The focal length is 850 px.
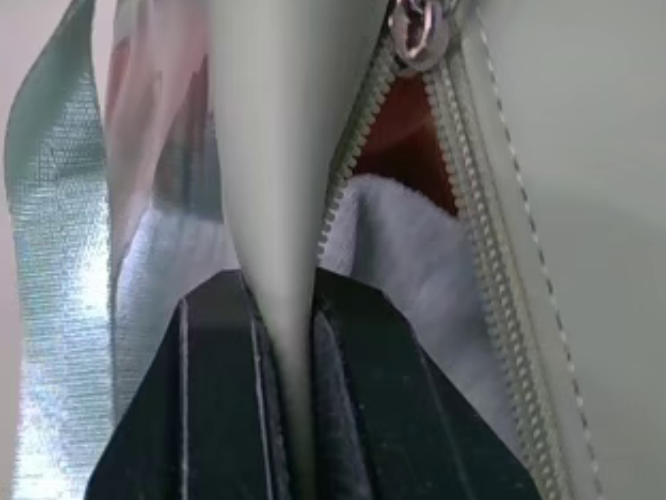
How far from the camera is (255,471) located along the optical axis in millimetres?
63

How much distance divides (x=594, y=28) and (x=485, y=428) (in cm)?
5.3

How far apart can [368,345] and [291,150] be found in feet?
0.067

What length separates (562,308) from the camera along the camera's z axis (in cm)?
9.2

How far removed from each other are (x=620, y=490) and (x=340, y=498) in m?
0.034

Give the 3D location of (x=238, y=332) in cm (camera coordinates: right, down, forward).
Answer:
(-0.8, 0.7, 7.4)

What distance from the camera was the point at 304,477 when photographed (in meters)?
0.075

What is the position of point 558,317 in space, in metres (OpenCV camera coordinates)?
(0.023, 0.007, 0.091)

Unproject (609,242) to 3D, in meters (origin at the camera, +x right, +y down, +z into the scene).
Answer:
(0.029, -0.001, 0.094)

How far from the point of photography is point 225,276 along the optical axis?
3.25 inches

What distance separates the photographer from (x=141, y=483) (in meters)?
0.062

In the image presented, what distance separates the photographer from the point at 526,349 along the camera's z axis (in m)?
0.091

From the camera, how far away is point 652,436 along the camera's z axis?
0.091 meters

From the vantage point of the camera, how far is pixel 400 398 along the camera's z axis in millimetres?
70

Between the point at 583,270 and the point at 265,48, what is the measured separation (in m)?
0.040

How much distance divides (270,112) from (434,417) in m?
0.033

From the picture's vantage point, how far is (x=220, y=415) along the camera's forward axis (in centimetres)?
6.6
